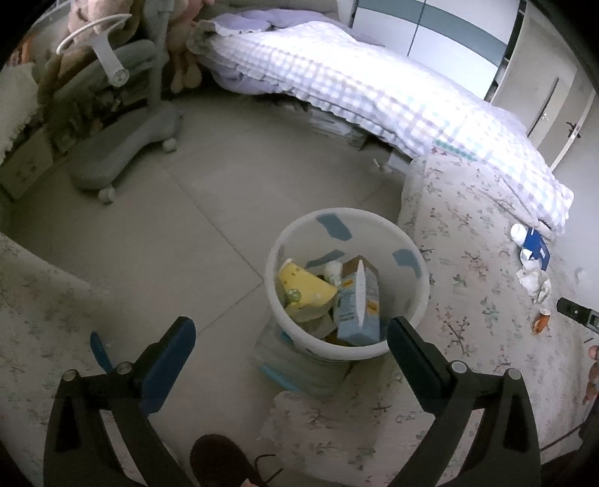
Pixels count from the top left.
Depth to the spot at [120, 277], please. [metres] It's 0.496 metres away.
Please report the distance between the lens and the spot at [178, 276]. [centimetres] It's roughly 52.8 centimetres from the lens.
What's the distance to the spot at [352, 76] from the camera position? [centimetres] About 49.8 centimetres.
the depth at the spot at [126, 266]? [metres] 0.516 metres.
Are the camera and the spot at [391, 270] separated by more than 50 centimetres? no
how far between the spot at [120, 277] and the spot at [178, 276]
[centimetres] About 18.4 centimetres apart.
